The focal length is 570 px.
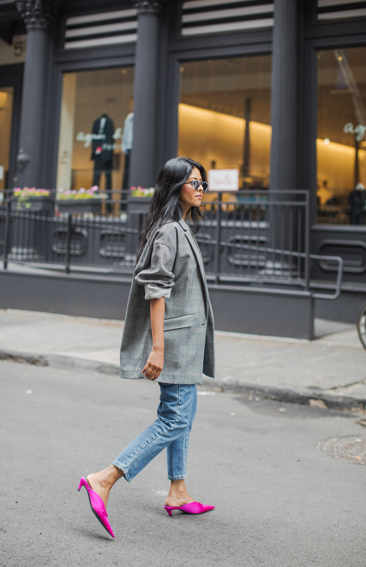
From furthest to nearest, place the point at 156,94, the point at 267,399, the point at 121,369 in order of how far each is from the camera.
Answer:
the point at 156,94 → the point at 267,399 → the point at 121,369

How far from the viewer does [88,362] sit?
6.80 metres

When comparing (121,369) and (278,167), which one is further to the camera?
(278,167)

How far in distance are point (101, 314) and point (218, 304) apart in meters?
2.21

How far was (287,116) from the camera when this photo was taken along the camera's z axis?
954 cm

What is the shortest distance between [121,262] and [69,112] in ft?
14.8

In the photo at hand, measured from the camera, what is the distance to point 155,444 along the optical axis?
2947 millimetres

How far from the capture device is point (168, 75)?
1155 cm

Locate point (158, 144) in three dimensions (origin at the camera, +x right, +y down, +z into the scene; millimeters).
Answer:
(-486, -2807, 11508)

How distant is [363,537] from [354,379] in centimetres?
328

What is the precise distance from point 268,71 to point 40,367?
7.33m

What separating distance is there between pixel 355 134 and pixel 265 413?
6662 mm

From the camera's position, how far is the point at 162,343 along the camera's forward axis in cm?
285

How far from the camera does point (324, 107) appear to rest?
33.8ft

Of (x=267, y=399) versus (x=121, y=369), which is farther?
(x=267, y=399)

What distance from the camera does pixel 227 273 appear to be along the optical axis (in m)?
9.20

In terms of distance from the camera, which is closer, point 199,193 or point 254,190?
point 199,193

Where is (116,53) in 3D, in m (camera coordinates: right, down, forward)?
(-1.40, -4.86, 12.06)

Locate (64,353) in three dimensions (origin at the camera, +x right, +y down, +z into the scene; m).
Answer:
(-1.45, 0.87, 7.02)

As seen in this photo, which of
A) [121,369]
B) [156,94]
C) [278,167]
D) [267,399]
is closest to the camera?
[121,369]

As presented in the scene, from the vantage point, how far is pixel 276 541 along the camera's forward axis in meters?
2.88

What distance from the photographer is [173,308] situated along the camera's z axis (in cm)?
295

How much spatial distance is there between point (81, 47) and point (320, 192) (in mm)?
6270
